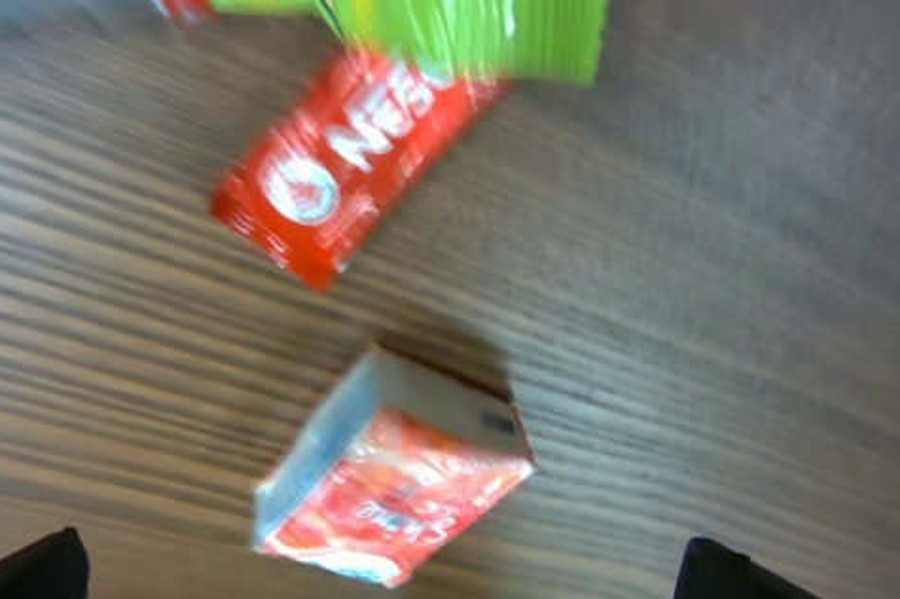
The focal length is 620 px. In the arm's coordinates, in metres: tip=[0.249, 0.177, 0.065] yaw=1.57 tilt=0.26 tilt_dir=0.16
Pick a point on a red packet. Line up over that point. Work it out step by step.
Red packet: at (379, 116)
Where the gripper would land: (369, 279)
Gap right in the picture: about 0.002 m
Gap up in the picture: about 0.045 m
Picture right, in the arm's axes = (cos(yaw), sin(yaw)) = (cos(1.57), sin(1.57)) = (0.001, 1.000)
Picture up, in the arm's axes = (-sin(yaw), cos(yaw)) = (-1.000, 0.001)
Move = gap right * picture right + gap up * picture up = 0.002 * (0.001, 1.000) + 0.045 * (-1.000, 0.001) = (-0.045, 0.002) m
Target = tip + move = (0.249, 0.177) + (-0.045, 0.002) = (0.204, 0.179) m
Length of the move = sqrt((-0.045)^2 + 0.002^2) = 0.045 m
Lined up to begin with (within 0.02 m)? 0.045 >= 0.02, so no
